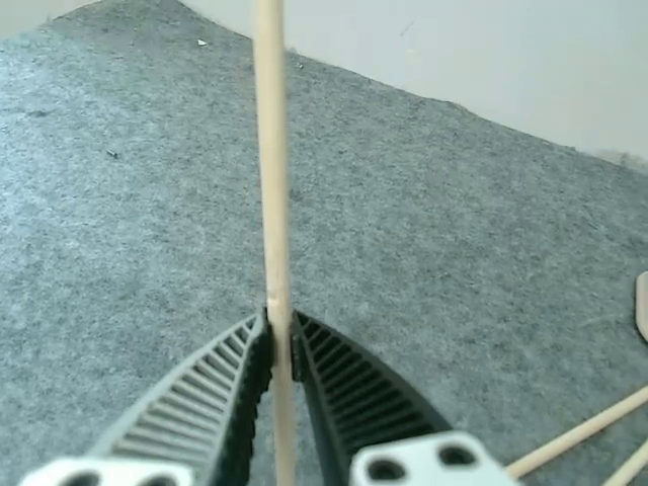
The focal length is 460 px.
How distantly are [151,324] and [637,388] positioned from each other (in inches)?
9.11

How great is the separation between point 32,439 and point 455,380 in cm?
17.6

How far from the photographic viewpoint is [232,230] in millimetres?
251

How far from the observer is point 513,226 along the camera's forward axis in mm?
278

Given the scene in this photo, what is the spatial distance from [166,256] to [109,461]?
0.171m

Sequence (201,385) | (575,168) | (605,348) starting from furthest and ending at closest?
(575,168) → (605,348) → (201,385)

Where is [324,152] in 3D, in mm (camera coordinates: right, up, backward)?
(1, 62, -302)

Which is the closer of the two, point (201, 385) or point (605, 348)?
point (201, 385)

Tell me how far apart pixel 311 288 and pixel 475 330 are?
0.085 m

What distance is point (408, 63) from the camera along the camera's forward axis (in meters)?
0.368

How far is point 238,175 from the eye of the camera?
0.912 feet

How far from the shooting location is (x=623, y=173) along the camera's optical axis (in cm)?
33.2

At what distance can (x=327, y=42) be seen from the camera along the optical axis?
15.00 inches

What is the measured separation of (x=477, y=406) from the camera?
0.669ft

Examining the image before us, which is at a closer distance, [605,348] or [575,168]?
[605,348]

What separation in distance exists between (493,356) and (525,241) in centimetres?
8.5

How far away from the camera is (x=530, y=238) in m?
0.273

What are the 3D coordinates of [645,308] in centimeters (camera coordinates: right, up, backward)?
(17.5, -3.3, -24.8)

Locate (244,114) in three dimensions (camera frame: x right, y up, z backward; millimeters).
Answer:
(-55, 92, -317)

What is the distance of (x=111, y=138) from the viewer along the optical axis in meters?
0.286

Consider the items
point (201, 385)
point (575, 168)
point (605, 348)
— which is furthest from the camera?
point (575, 168)

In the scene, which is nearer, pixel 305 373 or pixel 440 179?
pixel 305 373

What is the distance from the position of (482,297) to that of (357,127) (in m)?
0.150
